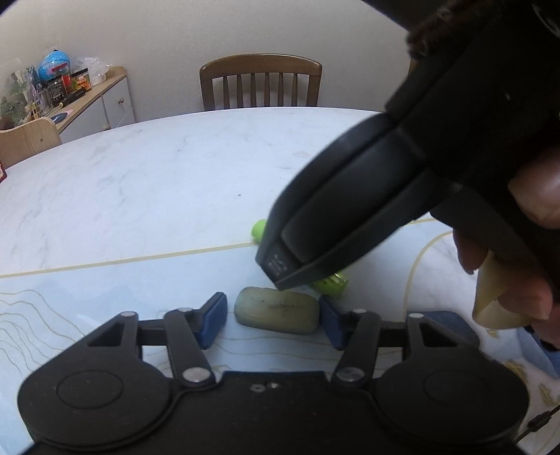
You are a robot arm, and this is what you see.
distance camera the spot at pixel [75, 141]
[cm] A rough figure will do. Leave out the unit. 36
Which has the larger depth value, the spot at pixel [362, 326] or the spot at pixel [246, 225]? spot at pixel [246, 225]
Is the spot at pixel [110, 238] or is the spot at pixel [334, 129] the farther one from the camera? spot at pixel [334, 129]
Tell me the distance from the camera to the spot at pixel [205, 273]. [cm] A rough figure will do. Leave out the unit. 19
